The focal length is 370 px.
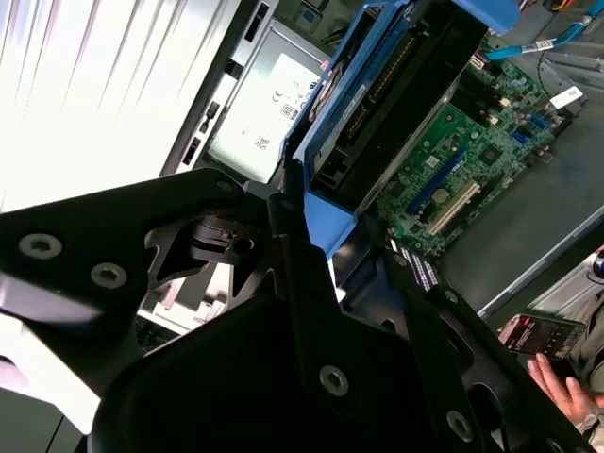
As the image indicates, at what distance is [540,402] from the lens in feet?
0.300

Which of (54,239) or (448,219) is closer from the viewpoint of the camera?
(54,239)

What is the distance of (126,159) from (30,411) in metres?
1.008

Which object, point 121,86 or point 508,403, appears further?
point 121,86

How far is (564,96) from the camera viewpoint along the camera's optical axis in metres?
0.366

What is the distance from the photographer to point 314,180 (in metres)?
0.135

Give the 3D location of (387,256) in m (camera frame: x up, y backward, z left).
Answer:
(-0.010, -0.123, -0.029)

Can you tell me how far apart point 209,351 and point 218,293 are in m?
0.539

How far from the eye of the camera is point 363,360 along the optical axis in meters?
0.076

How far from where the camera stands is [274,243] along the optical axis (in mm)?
97

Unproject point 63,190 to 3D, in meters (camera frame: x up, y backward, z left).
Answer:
(0.049, -0.527, 0.337)

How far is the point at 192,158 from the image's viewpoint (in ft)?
1.027

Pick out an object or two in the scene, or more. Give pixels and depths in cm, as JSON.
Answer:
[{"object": "motherboard", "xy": [454, 160], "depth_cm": 45.1}, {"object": "disk", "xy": [397, 85], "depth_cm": 12.2}]

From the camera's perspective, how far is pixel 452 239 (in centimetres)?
51.0

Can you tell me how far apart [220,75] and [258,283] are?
226mm

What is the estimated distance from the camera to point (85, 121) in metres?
0.476

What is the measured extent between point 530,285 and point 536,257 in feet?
0.090

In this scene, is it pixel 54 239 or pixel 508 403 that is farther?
pixel 508 403
